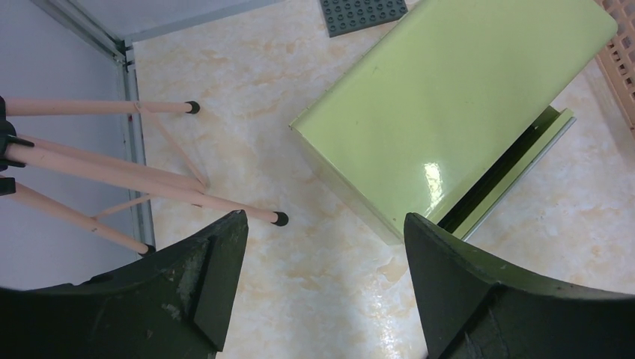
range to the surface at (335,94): 278 millimeters
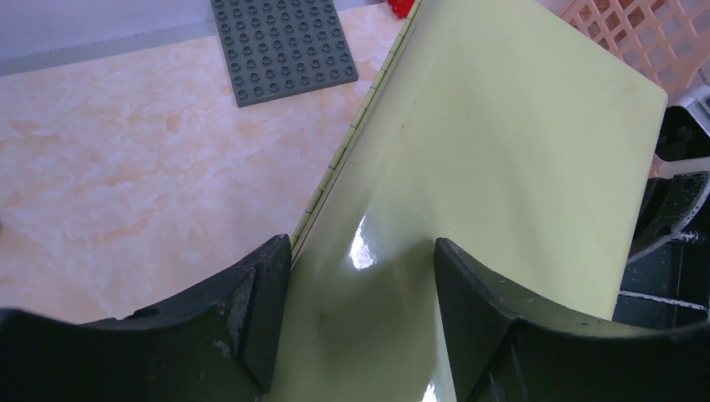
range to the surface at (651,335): 41 millimeters
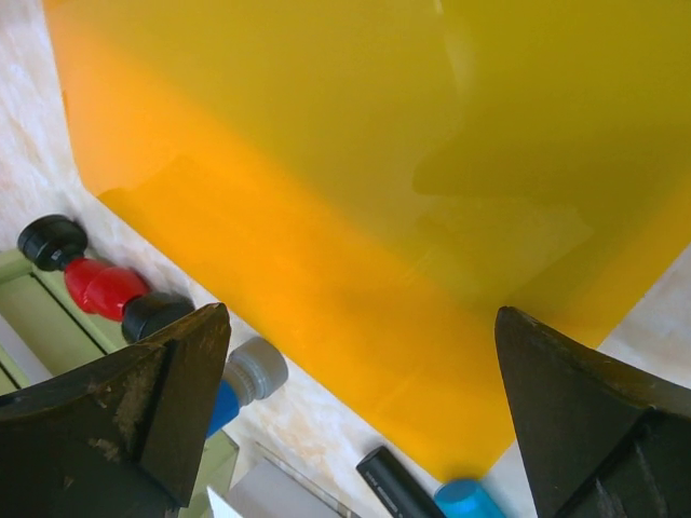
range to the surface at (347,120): 167 millimeters
